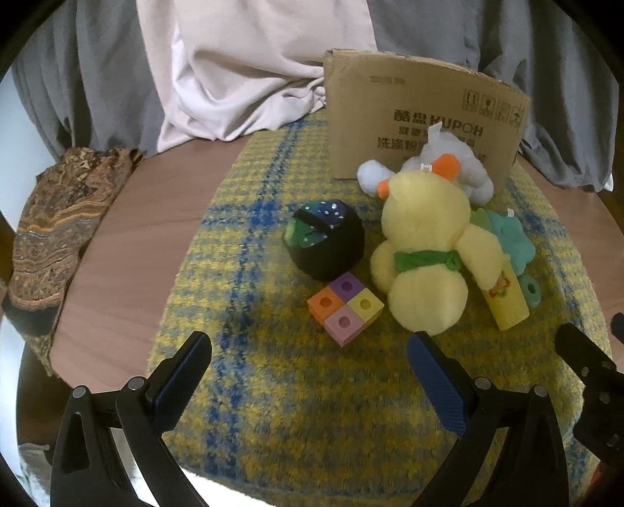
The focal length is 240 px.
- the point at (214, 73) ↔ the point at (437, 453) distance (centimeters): 58.0
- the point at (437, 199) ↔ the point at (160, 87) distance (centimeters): 60.6
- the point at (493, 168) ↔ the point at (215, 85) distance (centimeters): 46.9
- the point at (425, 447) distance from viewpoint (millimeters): 114
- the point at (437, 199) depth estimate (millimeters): 139
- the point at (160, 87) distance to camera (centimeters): 35.9
